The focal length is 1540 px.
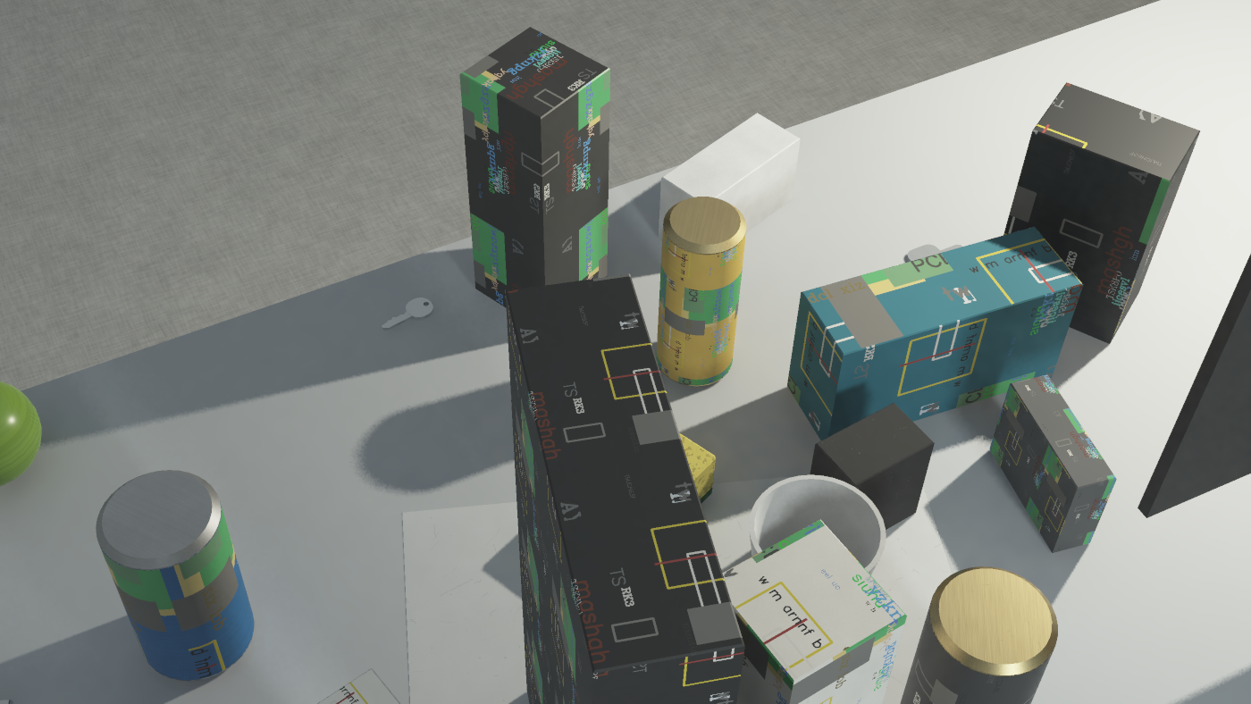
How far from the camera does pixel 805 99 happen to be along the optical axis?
2.31m

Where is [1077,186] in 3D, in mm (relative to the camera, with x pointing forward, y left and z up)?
(1020, -300, 110)

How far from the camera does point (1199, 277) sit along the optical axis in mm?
1140

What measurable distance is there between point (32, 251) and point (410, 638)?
4.450 feet

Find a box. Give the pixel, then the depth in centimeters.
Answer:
(536, 164), 97.6 centimeters

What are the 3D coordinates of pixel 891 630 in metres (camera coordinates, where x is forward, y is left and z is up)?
(0.708, -0.122, -0.128)

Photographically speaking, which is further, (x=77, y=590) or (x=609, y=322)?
(x=77, y=590)

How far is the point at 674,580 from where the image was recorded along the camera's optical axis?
553mm

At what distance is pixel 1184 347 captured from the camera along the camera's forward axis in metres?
1.09

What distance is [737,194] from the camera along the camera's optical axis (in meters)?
1.12

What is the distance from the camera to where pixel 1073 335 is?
1.10 meters

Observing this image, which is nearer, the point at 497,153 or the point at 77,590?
the point at 77,590

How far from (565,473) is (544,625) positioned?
0.14m

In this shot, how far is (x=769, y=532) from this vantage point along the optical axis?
0.91m

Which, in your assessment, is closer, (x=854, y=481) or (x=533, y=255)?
(x=854, y=481)

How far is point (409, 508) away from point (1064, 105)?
1.669ft

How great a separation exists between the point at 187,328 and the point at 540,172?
3.668 ft

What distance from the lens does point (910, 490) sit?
0.96m
